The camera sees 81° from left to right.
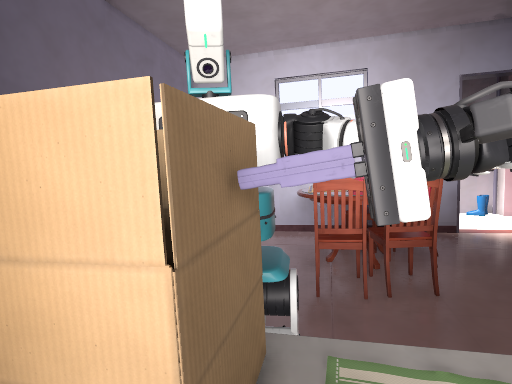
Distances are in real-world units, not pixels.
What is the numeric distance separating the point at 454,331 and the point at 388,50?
3.56m

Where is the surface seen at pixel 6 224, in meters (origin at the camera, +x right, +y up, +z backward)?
(-0.201, -0.026, -0.239)

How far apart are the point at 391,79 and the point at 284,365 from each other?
4.38 metres

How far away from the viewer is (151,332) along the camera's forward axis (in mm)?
218

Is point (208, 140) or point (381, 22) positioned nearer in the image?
point (208, 140)

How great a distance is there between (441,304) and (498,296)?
19.03 inches

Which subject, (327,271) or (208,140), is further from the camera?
(327,271)

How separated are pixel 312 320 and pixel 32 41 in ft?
9.17

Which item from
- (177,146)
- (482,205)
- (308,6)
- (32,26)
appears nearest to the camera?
(177,146)

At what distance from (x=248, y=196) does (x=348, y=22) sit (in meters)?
3.93

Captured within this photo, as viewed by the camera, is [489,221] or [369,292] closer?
[369,292]

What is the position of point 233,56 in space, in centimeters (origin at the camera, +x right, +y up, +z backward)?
(-34.0, 205.1, -450.2)

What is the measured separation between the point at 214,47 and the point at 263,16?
3187 mm

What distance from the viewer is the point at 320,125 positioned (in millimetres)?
658

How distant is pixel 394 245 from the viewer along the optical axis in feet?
7.61

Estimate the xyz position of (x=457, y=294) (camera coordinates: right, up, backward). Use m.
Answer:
(1.555, -0.791, -2.296)

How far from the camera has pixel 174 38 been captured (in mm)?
3784

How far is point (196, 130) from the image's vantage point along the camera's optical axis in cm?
24.9

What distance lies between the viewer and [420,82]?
3954mm

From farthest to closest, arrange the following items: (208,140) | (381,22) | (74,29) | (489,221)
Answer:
(489,221) > (381,22) > (74,29) > (208,140)

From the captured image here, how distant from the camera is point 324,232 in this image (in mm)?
2343

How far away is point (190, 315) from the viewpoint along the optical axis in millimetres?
232

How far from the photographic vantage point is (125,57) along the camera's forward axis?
312.8 cm
